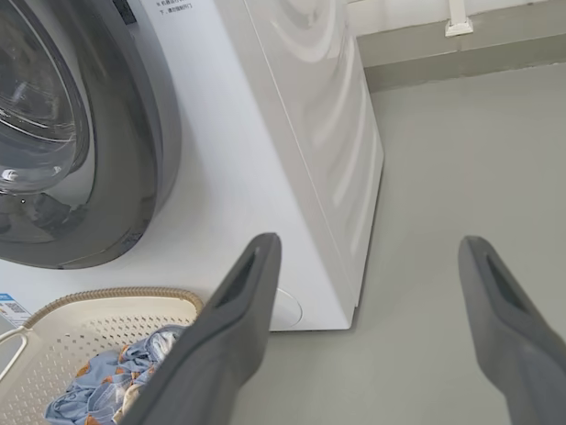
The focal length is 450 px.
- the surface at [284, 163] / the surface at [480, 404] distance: 33.8 cm
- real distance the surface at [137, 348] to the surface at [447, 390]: 34.4 cm
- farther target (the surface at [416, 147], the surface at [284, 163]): the surface at [416, 147]
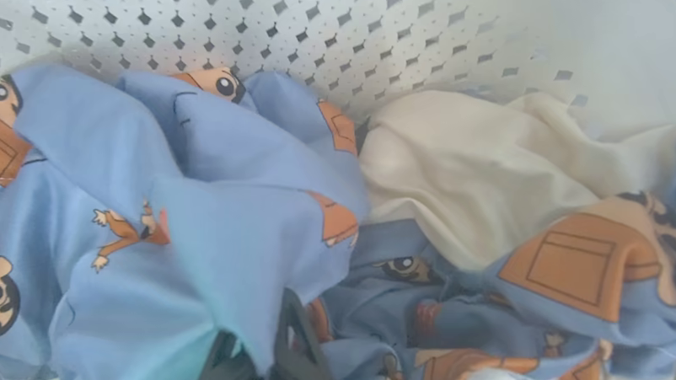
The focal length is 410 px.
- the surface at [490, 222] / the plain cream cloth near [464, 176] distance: 2.3 cm
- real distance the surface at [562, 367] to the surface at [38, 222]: 17.8 cm
